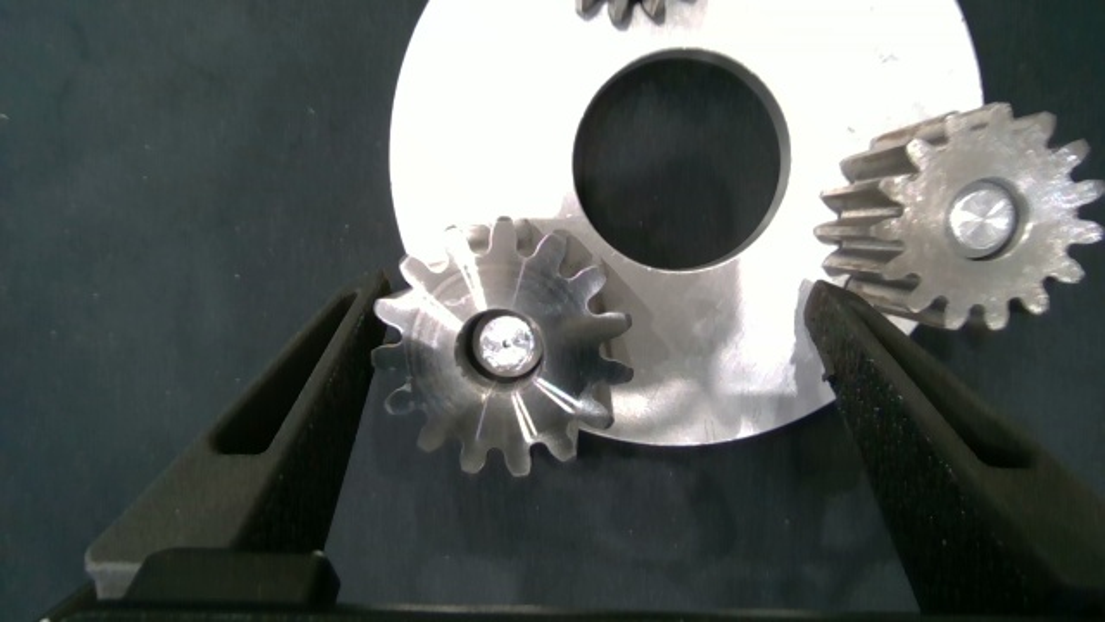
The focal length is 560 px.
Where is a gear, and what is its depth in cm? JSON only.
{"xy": [957, 227], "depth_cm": 10.8}
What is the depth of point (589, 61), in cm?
12.9
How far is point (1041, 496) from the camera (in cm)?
7.2
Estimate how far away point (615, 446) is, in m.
0.151
